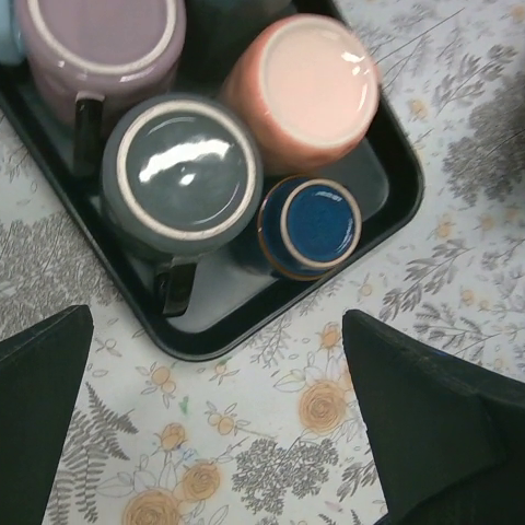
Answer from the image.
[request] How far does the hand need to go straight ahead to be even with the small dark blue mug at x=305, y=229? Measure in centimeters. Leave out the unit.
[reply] 8.9
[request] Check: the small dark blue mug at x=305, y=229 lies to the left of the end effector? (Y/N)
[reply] N.
